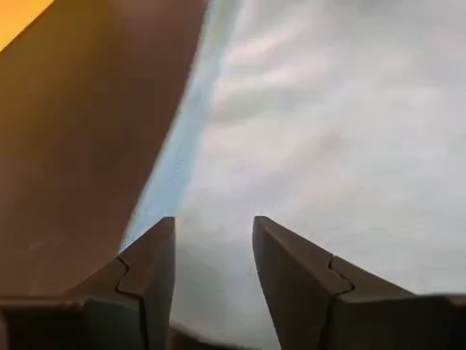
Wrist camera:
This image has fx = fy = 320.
**Question:** What move in the plane perpendicular to the gripper's axis makes the tool tip face the cloth located at column 340, row 136 head-on?
**Answer:** Right by 6.7 cm / up by 2.1 cm.

**Question:** Would a 10 cm advance of the TCP along its approach vector fall short of the cloth located at column 340, row 136? Reply YES or NO.
**Answer:** NO.

